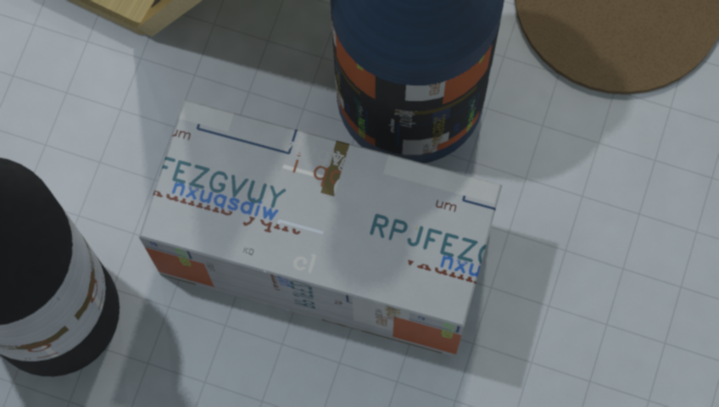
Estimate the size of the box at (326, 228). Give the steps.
True span ≈ 13.8 cm
Endpoints: (157, 183), (478, 270)
Span in pixels = √((478 - 157)² + (270 - 183)²) = 333 px
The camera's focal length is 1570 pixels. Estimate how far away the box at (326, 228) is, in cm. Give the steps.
Distance = focal length × true span / span in pixels = 1570 × 13.8 / 333 = 65.1 cm
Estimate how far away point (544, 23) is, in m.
0.742
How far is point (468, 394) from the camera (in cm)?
69.8
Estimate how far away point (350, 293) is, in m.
0.640
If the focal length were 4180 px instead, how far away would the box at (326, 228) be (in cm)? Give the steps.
Distance = focal length × true span / span in pixels = 4180 × 13.8 / 333 = 173.2 cm
